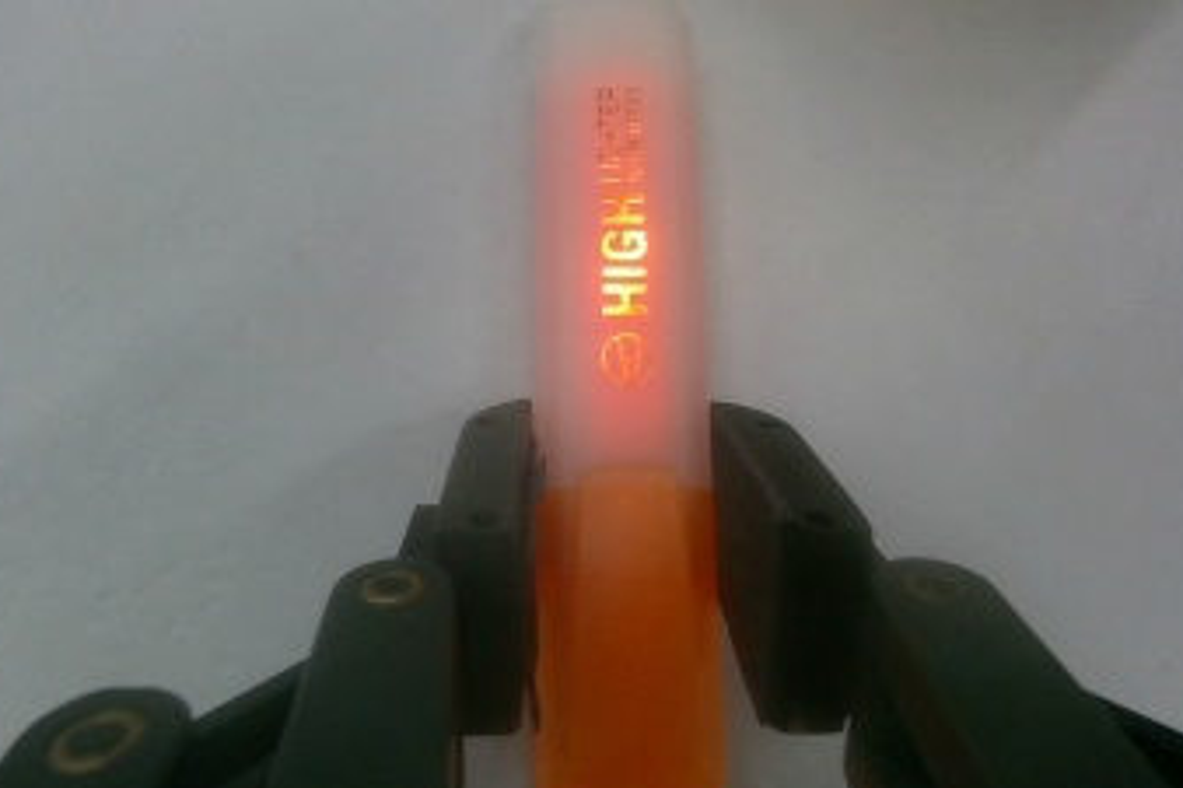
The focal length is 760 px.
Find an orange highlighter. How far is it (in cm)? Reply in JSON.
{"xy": [628, 744], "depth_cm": 7.8}
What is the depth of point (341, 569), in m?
0.108
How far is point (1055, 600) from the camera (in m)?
0.112
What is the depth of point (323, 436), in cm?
11.3
